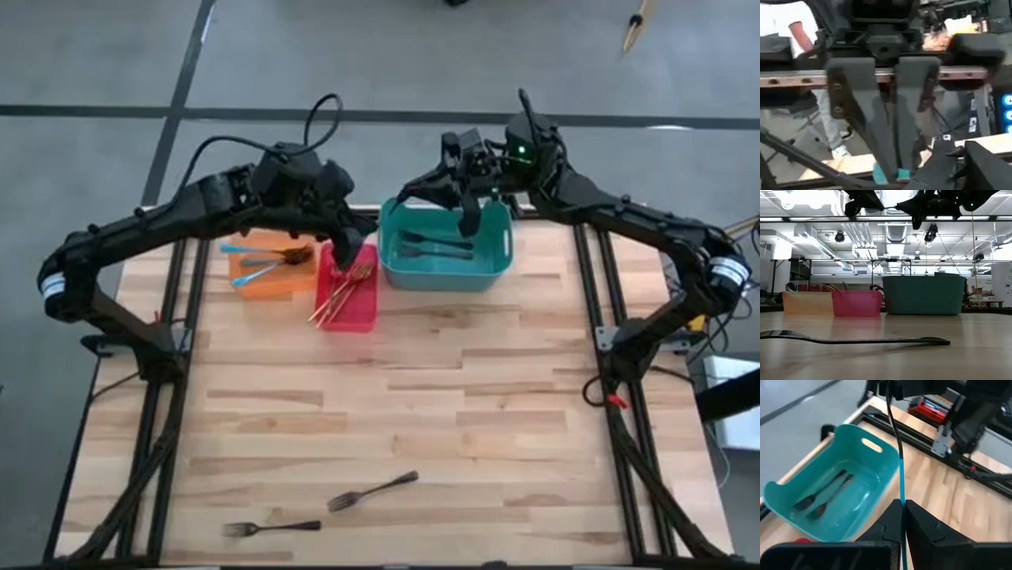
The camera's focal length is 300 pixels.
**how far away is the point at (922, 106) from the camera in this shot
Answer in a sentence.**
The point at (922, 106) is at a depth of 20.2 centimetres.

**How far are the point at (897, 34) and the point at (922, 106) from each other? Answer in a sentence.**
The estimated distance from the point at (922, 106) to the point at (897, 34) is 5.4 centimetres.

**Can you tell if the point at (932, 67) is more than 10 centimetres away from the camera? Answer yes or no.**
Yes.

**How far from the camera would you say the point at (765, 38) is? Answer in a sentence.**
The point at (765, 38) lies at roughly 20.4 centimetres from the camera.

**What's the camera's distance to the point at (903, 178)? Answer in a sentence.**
The range from the camera to the point at (903, 178) is 17.1 centimetres.

